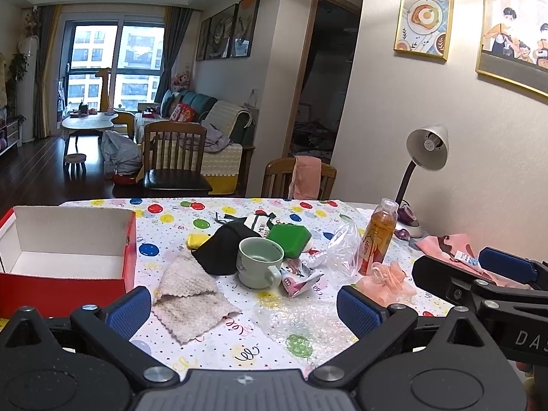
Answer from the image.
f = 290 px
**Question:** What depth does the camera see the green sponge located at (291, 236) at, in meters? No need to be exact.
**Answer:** About 0.60 m.

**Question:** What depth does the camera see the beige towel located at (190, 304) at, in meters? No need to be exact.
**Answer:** About 0.47 m.

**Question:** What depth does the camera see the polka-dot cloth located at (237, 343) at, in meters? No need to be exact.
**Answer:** About 0.42 m.

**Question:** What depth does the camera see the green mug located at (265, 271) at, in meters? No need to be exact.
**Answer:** About 0.51 m.

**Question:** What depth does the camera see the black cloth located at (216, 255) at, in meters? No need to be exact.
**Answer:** About 0.55 m.

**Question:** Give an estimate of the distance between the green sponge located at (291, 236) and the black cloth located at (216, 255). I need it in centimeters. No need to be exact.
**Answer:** About 16 cm.

